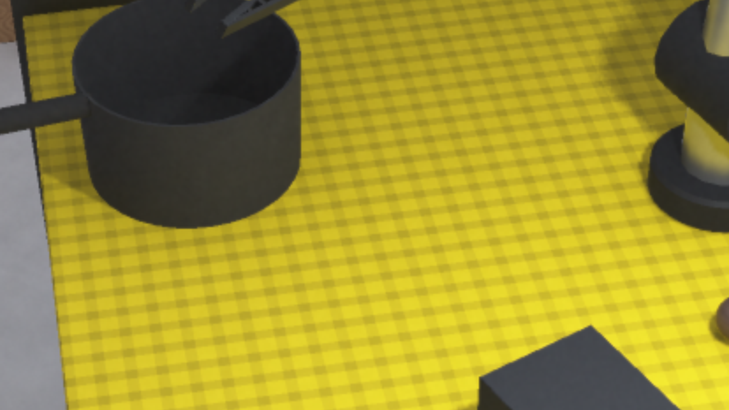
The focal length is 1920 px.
The distance from the camera to the pot near (168,87) is 1.81m.
Comparing how far the spot at pixel (587,366) and the spot at pixel (215,57) are from the camera, the farther is the spot at pixel (215,57).
Of the spot at pixel (298,9) and the spot at pixel (226,162), the one farther from the camera is the spot at pixel (298,9).
The distance between the camera and the spot at pixel (196,99) comes out to 1.81m.
